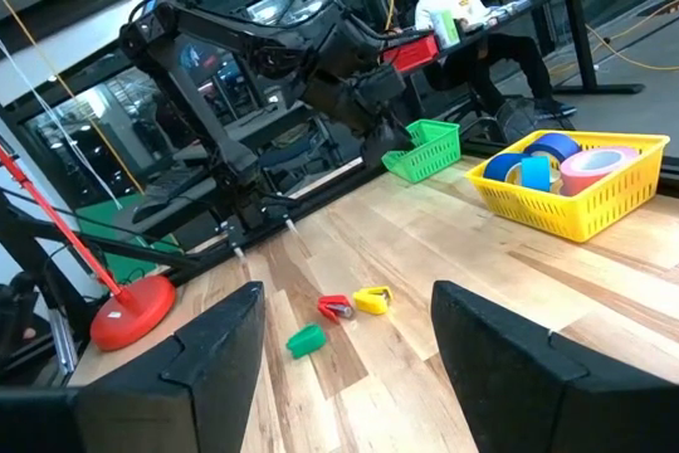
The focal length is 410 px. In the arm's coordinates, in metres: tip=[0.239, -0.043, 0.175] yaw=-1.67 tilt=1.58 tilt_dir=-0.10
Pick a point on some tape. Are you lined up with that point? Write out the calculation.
Tape: pixel (536, 169)
Where the gripper would land if lowered straight down: below the picture
Offset right in the picture: about 0.170 m
Offset up in the picture: about 0.300 m
Picture right, in the arm's axes = (cos(yaw), sin(yaw)) = (cos(-1.67), sin(-1.67)) = (-0.099, -0.995)
Picture up, in the arm's axes = (-sin(yaw), cos(yaw)) = (0.995, -0.099)
Move = offset right * picture right + offset up * picture up = 0.170 * (-0.099, -0.995) + 0.300 * (0.995, -0.099) = (0.282, -0.199) m
Target = tip + move = (0.239, -0.043) + (0.282, -0.199) = (0.521, -0.242) m
Length of the move = sqrt(0.282^2 + (-0.199)^2) = 0.345 m
Lined up (within 0.02 m)? 0.345 >= 0.02, so no
